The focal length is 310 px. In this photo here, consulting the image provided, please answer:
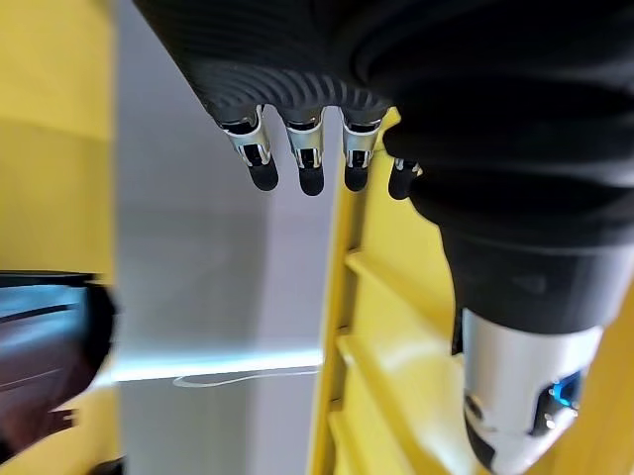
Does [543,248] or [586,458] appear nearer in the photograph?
[543,248]

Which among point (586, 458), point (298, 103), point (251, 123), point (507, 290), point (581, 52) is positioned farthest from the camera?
point (586, 458)

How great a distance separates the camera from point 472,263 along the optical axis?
6.2cm

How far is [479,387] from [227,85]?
0.096 m

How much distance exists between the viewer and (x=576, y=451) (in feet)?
0.543

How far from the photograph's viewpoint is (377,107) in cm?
10.5

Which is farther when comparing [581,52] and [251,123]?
[251,123]

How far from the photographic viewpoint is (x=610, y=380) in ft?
0.497

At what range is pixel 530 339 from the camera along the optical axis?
6.2 centimetres

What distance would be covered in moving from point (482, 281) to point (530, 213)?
0.055 ft

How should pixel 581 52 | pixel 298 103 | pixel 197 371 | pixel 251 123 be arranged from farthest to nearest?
1. pixel 197 371
2. pixel 251 123
3. pixel 298 103
4. pixel 581 52

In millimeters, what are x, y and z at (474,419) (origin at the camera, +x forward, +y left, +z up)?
(76, -36, -40)

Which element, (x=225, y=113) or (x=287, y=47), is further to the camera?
(x=225, y=113)

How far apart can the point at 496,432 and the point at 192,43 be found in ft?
0.360

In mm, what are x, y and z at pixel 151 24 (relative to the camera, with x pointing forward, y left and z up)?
(63, 35, 47)

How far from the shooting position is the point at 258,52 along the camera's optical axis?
0.212 feet

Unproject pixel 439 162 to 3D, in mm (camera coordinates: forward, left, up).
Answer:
(56, -21, 17)

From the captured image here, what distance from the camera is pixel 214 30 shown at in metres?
0.060

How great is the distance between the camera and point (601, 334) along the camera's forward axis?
153 mm

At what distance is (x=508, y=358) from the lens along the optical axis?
0.065 meters

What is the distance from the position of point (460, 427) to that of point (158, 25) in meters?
0.291

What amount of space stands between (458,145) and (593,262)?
2.9 centimetres
